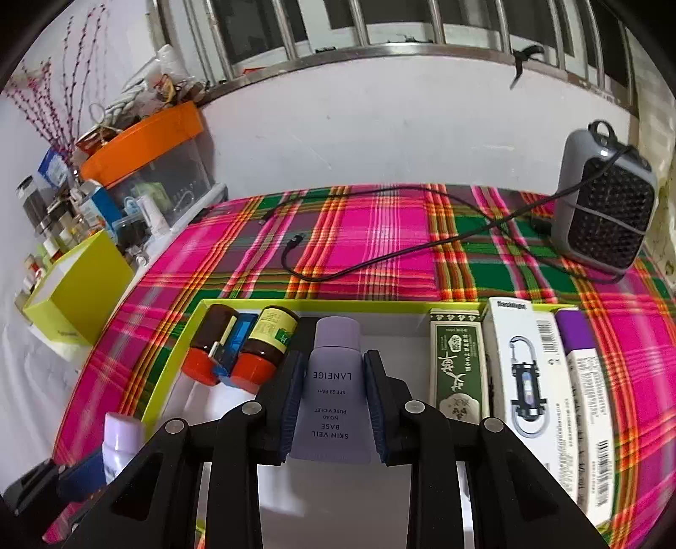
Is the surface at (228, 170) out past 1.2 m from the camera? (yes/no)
no
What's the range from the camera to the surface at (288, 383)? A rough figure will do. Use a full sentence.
Looking through the camera, the surface at (288, 383) is about 9 cm away.
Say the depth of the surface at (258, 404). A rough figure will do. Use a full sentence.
The depth of the surface at (258, 404) is 8 cm.
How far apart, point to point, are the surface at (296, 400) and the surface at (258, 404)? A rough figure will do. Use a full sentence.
The straight-line distance between the surface at (296, 400) and the surface at (258, 404) is 2 cm.
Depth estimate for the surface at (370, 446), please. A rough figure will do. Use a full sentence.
From where the picture was taken, the surface at (370, 446) is about 10 cm away.
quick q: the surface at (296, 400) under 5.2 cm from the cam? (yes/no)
no
